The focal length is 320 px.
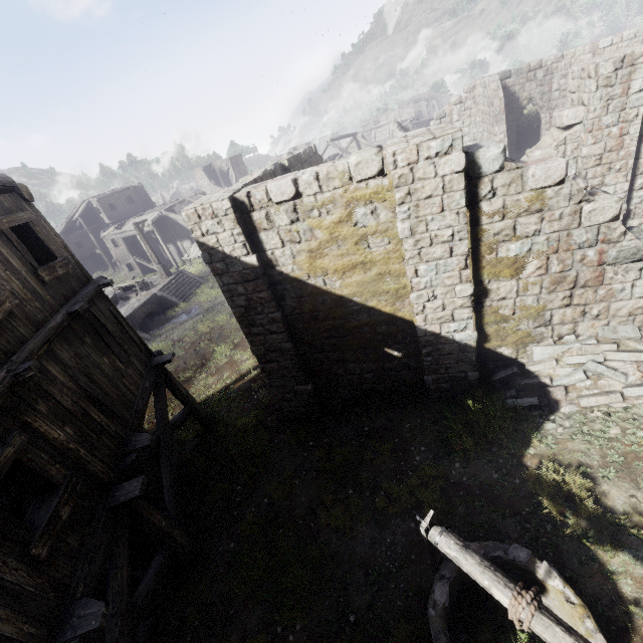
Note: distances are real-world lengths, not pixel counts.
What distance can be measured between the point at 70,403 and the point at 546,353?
34.4ft

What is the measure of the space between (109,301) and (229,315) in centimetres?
1179

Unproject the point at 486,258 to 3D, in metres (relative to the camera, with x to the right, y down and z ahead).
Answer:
(3.59, -1.36, 6.98)

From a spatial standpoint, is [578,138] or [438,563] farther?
[578,138]

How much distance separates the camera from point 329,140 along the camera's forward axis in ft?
122

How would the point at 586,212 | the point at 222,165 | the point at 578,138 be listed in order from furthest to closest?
the point at 222,165
the point at 578,138
the point at 586,212

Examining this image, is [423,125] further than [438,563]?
Yes

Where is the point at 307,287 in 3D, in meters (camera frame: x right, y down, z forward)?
(-0.34, -0.86, 8.17)

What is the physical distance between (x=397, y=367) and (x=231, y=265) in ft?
17.4

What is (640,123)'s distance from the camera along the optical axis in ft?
29.2

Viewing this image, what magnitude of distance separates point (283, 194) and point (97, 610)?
7551mm

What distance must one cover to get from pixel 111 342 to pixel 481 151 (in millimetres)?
9464

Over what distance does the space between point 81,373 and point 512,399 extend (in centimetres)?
977

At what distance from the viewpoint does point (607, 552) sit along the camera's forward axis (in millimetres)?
4906

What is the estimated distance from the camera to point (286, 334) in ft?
29.1

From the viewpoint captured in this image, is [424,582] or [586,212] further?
[586,212]

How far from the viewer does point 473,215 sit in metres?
6.52

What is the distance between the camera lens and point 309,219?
23.5 ft

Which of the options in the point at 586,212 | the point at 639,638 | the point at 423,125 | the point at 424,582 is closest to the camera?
the point at 639,638

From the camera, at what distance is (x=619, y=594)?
4477 millimetres

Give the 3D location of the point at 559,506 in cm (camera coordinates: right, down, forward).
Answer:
(411, 321, 556)

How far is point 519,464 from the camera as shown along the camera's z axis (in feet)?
21.7

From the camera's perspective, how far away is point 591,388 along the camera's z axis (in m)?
7.00
